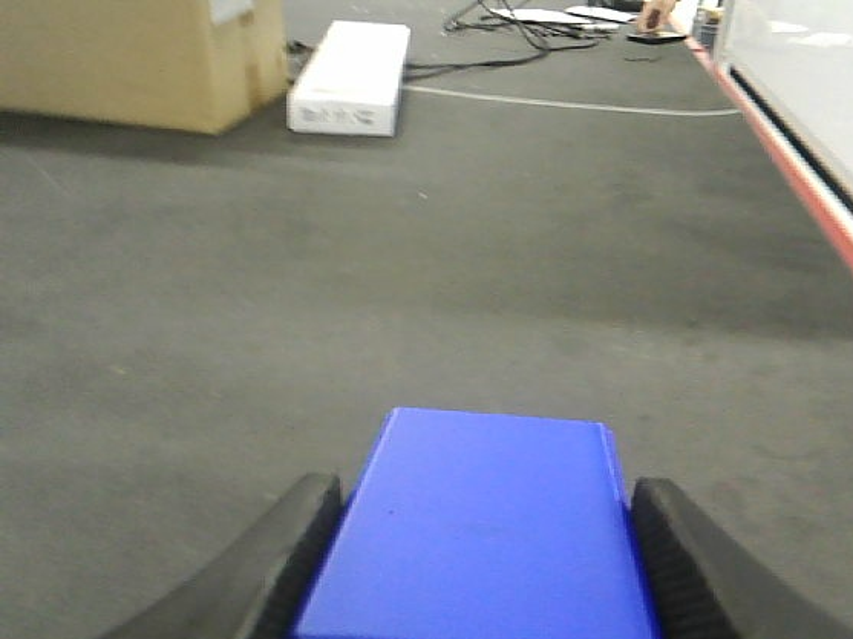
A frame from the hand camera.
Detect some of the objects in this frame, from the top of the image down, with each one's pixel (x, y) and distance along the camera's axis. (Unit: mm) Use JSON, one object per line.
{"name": "cardboard box", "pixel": [183, 65], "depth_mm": 976}
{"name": "white box", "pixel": [351, 85], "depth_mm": 1111}

